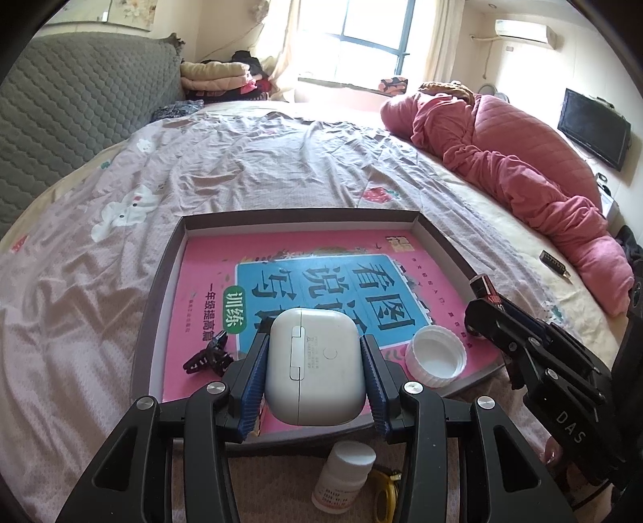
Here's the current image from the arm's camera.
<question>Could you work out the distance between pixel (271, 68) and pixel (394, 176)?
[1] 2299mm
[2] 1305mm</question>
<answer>1</answer>
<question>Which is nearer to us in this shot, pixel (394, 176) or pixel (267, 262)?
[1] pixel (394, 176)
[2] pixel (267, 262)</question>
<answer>2</answer>
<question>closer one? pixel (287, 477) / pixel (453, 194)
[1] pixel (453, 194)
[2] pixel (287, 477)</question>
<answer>2</answer>
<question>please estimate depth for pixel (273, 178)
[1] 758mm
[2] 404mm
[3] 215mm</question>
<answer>2</answer>
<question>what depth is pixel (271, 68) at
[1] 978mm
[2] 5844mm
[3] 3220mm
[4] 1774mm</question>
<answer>4</answer>
